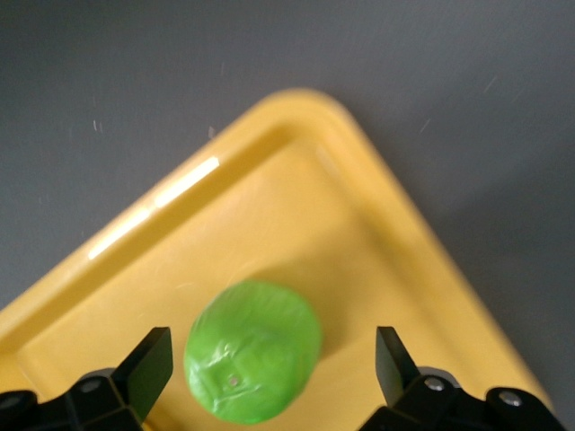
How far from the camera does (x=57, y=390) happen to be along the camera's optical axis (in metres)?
0.262

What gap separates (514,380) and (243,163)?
206 mm

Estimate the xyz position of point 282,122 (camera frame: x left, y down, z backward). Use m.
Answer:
(0.004, -0.053, -0.196)

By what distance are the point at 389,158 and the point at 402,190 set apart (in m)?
0.022

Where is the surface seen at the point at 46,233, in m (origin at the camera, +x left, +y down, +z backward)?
(0.175, 0.012, -0.247)

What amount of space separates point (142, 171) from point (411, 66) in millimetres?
185

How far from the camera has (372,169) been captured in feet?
0.627

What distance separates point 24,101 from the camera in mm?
234

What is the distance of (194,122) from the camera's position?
226 millimetres

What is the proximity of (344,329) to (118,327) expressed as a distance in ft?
0.532

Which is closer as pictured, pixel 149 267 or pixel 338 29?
pixel 338 29

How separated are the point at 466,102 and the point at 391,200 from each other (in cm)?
8.1

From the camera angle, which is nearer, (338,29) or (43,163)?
(338,29)

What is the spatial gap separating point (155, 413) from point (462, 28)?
33.2 cm

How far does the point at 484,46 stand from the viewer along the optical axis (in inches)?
8.02

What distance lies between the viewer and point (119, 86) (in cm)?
22.7

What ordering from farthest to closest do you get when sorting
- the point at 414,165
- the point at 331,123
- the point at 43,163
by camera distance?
1. the point at 43,163
2. the point at 414,165
3. the point at 331,123

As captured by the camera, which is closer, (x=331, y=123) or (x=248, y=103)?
(x=331, y=123)

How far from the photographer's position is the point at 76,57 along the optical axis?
8.93 inches

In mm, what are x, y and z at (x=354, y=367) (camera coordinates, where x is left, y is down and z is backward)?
(-44, 104, -237)

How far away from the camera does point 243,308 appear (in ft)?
0.618

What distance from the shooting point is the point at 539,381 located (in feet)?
0.758

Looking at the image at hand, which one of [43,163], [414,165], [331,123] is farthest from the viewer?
[43,163]
